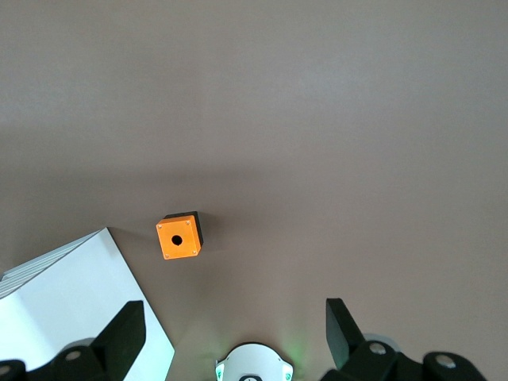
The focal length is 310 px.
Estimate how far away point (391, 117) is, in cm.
60.3
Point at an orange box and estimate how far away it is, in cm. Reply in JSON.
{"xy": [178, 230], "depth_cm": 61.4}
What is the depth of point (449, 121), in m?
0.599
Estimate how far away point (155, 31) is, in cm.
58.7
